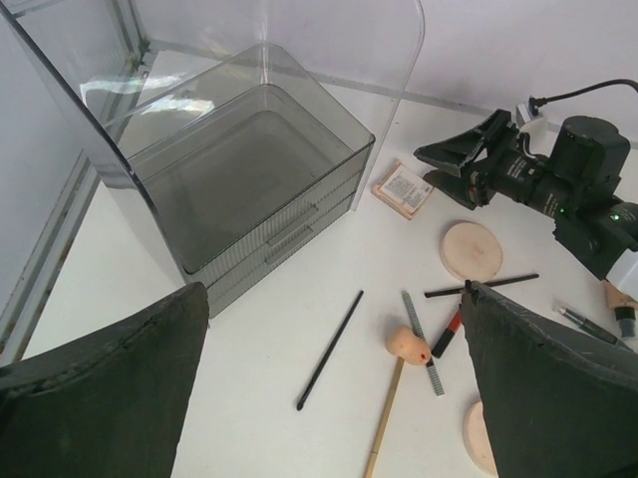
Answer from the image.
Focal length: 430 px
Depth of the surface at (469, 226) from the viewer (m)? Approx. 0.600 m
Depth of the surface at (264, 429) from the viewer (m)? Approx. 0.471 m
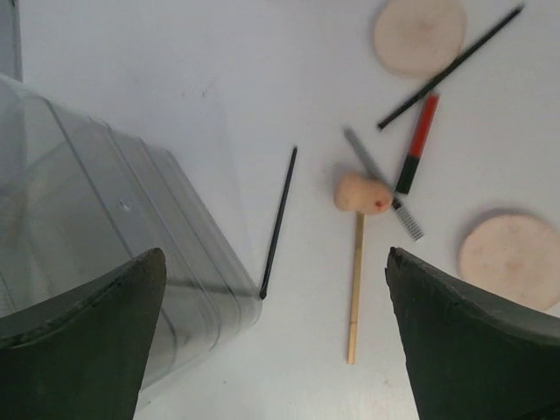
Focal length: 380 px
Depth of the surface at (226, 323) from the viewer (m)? Approx. 0.307 m
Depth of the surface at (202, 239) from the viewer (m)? Approx. 0.363 m
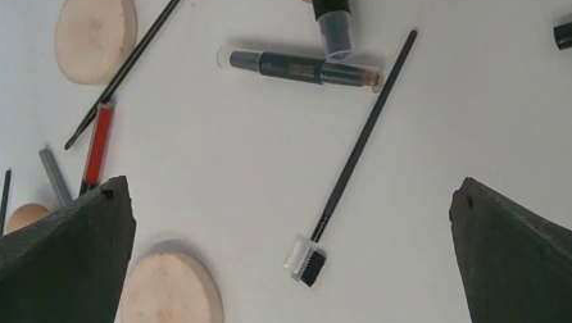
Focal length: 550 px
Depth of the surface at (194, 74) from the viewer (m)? Approx. 0.418 m
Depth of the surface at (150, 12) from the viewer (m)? Approx. 0.442 m
